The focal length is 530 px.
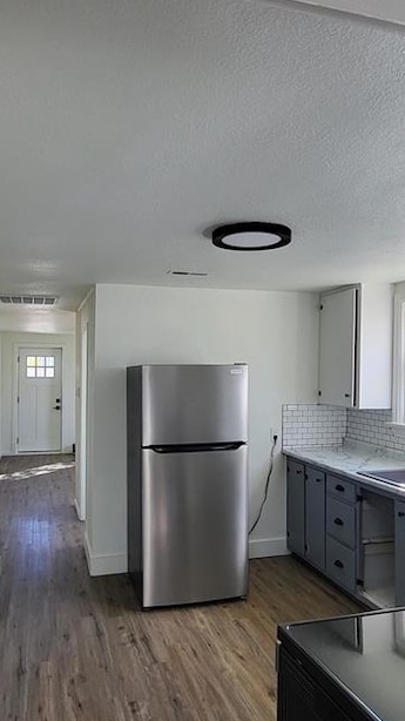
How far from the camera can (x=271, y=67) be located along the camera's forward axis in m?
1.14

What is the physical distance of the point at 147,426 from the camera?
11.3ft

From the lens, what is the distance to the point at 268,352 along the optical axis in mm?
4395

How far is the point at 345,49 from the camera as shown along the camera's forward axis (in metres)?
1.08

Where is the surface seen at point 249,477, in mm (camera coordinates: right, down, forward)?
(383, 968, 4323)

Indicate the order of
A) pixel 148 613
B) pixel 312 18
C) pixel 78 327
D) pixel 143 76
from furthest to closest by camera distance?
pixel 78 327 → pixel 148 613 → pixel 143 76 → pixel 312 18

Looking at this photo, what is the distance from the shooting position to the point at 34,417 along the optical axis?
353 inches

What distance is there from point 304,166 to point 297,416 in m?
3.05

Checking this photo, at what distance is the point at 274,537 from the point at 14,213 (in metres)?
3.34

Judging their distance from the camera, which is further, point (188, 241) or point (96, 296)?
point (96, 296)

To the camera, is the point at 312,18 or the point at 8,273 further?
the point at 8,273

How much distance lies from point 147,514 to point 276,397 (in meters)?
1.57

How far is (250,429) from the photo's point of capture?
432 centimetres

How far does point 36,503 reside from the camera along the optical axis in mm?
6039

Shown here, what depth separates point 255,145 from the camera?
59.5 inches

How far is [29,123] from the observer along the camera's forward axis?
1391 mm

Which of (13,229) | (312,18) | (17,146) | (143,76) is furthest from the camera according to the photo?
(13,229)

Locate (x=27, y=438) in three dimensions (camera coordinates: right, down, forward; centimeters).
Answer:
(-300, 135, 892)

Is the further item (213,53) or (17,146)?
(17,146)

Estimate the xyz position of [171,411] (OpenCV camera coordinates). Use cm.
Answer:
(-20, 34, 347)

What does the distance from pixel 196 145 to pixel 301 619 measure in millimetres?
2959

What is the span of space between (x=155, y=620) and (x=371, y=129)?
118 inches

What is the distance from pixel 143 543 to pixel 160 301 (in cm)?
178
